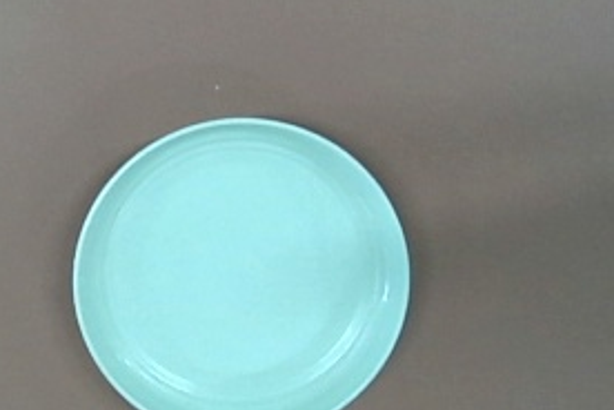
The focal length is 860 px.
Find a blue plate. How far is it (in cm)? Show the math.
Pixel: (241, 255)
Opposite edges: (74, 279), (408, 279)
Size in the image = 408 - 74 = 334 px
Real size ~ 19.8 cm
Distance = focal length * real size / size in the image = 860 * 19.8 / 334 = 51.0 cm
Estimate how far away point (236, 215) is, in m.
0.521
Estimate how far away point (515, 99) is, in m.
0.512
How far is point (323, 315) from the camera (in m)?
0.532
